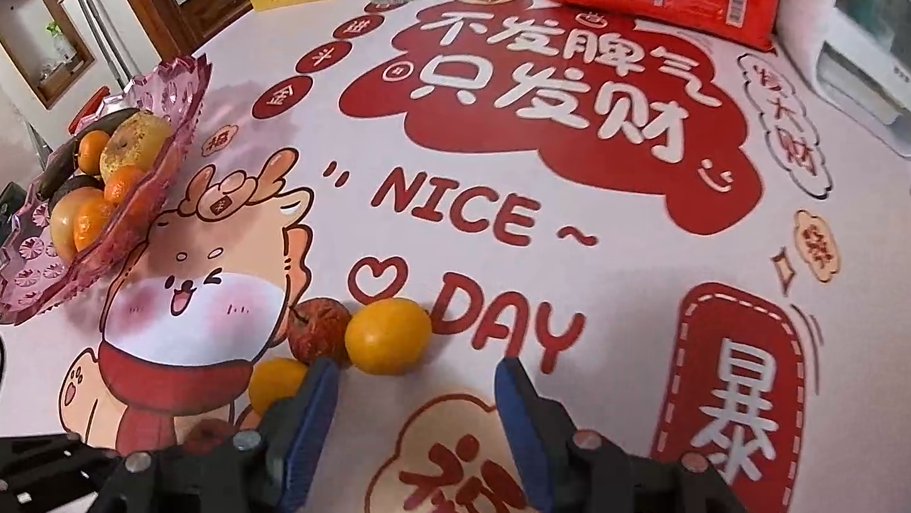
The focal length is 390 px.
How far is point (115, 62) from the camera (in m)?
0.947
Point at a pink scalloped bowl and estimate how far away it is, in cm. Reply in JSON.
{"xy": [178, 92], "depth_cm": 27.6}
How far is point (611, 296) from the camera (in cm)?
16.5
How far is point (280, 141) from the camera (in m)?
0.270
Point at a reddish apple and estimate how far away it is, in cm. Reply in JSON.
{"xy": [318, 324], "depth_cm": 16.1}
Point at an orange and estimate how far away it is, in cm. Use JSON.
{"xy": [125, 176], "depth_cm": 20.2}
